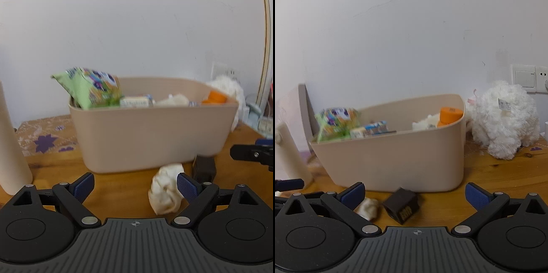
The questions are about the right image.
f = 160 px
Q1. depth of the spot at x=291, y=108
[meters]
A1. That's 0.55 m.

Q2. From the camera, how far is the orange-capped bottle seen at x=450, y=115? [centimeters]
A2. It's roughly 22 cm from the lens.

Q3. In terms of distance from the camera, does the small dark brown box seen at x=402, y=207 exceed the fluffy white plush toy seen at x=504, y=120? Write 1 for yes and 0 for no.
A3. 0

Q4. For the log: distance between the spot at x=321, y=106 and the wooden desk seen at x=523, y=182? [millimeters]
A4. Somewhere around 634 mm.

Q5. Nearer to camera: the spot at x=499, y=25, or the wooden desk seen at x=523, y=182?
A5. That would be the wooden desk seen at x=523, y=182.

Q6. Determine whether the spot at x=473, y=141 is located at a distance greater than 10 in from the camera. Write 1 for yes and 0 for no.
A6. 1

